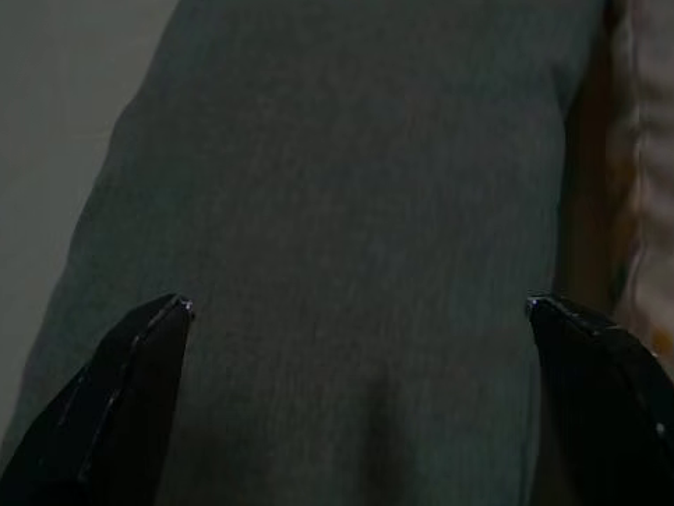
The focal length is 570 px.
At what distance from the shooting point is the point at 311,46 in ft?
0.943

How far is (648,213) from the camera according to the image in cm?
24.7

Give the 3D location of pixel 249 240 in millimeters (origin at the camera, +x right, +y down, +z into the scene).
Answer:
(-37, -5, 241)

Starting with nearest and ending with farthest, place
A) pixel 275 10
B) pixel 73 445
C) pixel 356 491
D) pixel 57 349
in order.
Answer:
pixel 73 445 < pixel 356 491 < pixel 57 349 < pixel 275 10

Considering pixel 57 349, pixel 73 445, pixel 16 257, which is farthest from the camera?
pixel 16 257

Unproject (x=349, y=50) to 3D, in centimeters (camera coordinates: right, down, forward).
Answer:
(0.6, -10.1, 28.4)

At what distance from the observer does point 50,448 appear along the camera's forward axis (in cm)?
6.8

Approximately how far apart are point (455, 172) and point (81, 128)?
1.065 ft

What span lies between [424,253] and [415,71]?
0.097m

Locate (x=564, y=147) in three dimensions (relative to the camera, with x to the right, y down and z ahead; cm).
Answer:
(11.1, -5.2, 28.0)

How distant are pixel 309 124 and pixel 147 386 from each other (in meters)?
0.195

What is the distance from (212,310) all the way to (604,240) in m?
0.186

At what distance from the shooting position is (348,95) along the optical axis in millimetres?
269

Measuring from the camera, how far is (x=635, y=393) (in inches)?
3.07

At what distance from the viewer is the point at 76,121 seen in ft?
1.468

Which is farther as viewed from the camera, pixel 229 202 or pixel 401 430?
pixel 229 202

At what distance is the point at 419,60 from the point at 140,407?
0.785ft

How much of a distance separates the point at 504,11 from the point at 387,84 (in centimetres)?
8.2

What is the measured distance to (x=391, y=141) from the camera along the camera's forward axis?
0.842ft

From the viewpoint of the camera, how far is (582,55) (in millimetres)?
301

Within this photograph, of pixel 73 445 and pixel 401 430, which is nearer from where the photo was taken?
pixel 73 445

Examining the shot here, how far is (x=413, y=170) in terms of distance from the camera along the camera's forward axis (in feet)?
0.821
